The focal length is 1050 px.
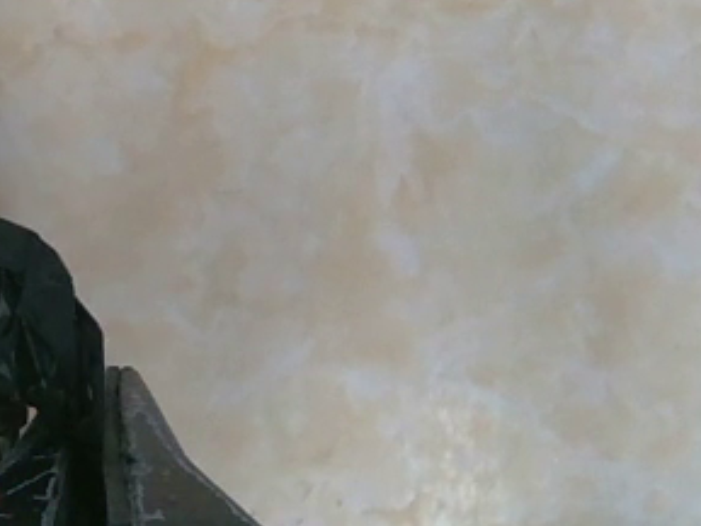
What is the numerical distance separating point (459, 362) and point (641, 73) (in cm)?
14.2

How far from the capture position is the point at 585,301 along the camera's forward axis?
45.8 cm

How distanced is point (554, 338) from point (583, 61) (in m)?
0.12

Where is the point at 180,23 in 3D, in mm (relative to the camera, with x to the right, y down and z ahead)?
(-73, -103, 444)

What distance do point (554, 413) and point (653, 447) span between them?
4.1cm

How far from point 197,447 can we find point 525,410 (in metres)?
0.14

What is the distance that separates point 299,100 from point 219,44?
42 mm

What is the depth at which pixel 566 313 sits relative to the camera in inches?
18.01

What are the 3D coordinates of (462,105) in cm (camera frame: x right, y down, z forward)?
(4.4, -6.6, 45.7)

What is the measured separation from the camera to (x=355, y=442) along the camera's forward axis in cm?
44.4

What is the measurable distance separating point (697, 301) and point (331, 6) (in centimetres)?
19.3

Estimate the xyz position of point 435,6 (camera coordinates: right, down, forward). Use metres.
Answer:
(0.034, -0.109, 0.457)

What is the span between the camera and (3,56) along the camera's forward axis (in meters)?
0.43

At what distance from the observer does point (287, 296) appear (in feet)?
1.46

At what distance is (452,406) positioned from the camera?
450 millimetres

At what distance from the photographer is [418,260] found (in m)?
0.45

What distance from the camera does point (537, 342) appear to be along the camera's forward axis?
45.5cm

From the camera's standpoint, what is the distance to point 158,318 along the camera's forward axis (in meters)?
0.44
